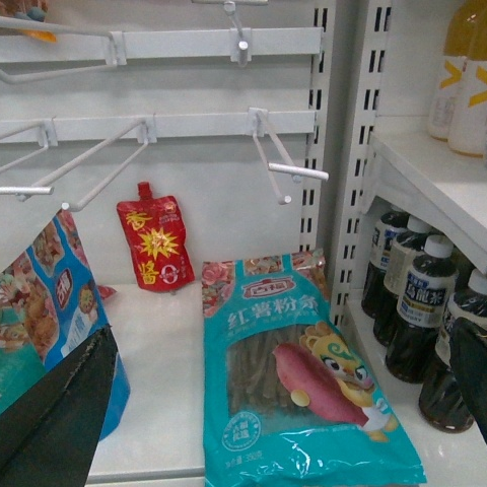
Question: I'm aiming for the teal snack bag at (298, 413): left or right from here?
[A] left [B] right
Answer: B

Question: Point the gripper at the teal snack bag at (298, 413): going by the camera picture, up or down?
[A] up [B] down
Answer: B

Question: In gripper-forward terms, how far away is the teal snack bag at (298, 413) from the tips?
[A] 19.4 centimeters [B] 37.8 centimeters [C] 73.4 centimeters [D] 142.8 centimeters
Answer: A

